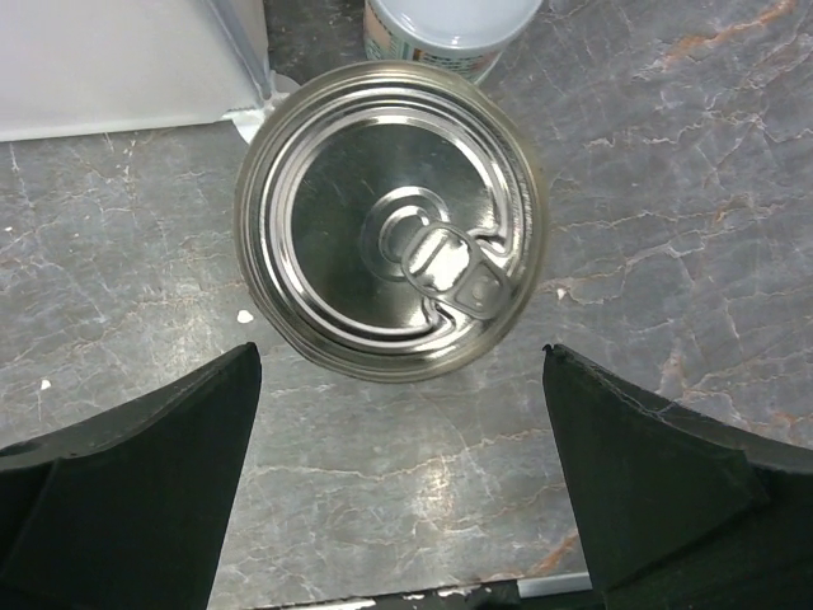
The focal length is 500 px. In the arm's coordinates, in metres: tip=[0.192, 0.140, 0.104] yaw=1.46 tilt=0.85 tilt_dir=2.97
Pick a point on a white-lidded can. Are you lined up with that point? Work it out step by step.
White-lidded can: pixel (445, 26)
Going straight down, the gripper lands at: (400, 362)
Offset right in the image: about 0.017 m
Offset up in the image: about 0.113 m
Image right, in the arm's axes = (cos(yaw), sin(yaw)) = (cos(1.46), sin(1.46)) = (0.111, 0.994)
Image up, in the arm's axes = (-sin(yaw), cos(yaw)) = (-0.994, 0.111)
Move = offset right * image right + offset up * image up = 0.017 * (0.111, 0.994) + 0.113 * (-0.994, 0.111) = (-0.110, 0.029) m
Target = tip + move = (0.192, 0.140) + (-0.110, 0.029) = (0.082, 0.169) m
Distance to move = sqrt((-0.110)^2 + 0.029^2) = 0.114 m
Lined up (within 0.02 m)? 0.114 >= 0.02, so no
